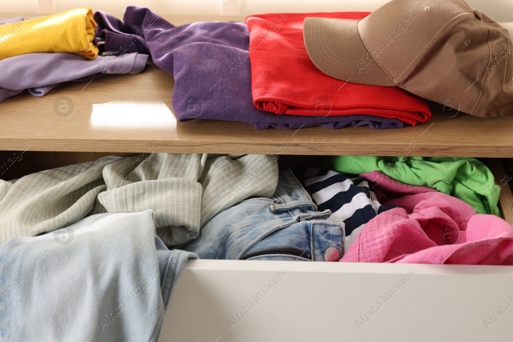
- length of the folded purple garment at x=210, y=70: 415 mm
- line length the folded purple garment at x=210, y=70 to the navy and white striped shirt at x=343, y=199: 242 mm
